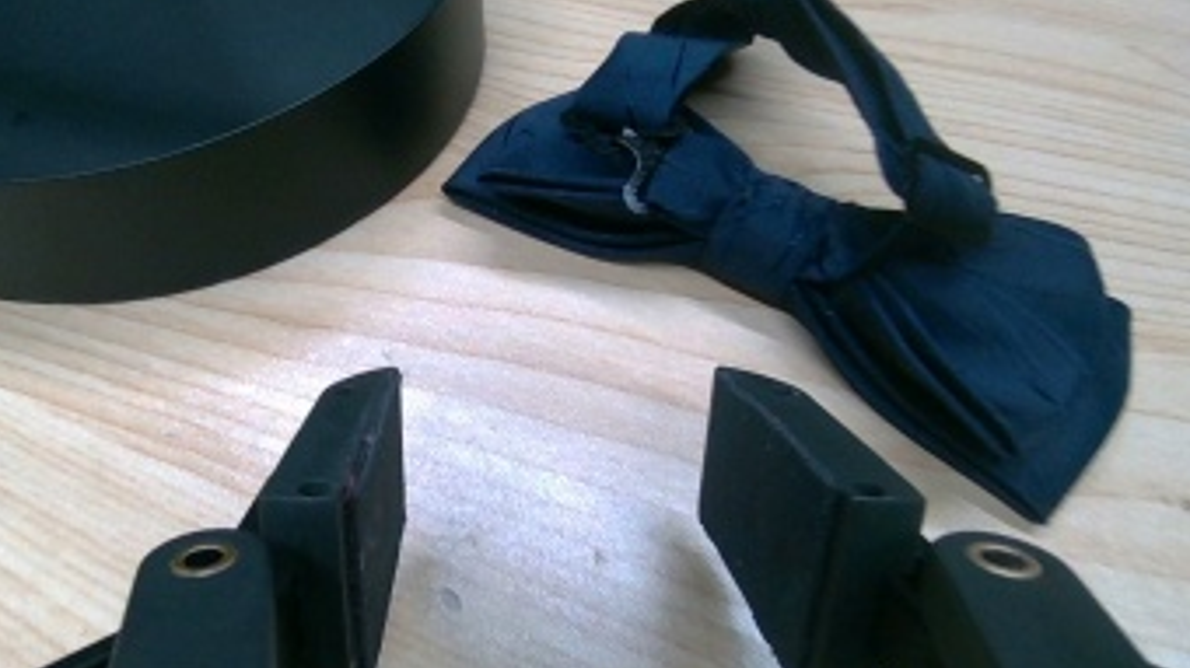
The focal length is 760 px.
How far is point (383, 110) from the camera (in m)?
0.138
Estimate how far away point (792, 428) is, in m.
0.078
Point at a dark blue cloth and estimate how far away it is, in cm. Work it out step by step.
Location: (953, 306)
Edges: (576, 95), (1121, 396)
Size in pixels = sqrt((1121 - 576)^2 + (396 - 95)^2) = 623 px
Real size ≈ 10.1 cm
Distance = focal length * real size / size in pixels = 760 * 10.1 / 623 = 12.3 cm
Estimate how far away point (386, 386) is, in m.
0.092
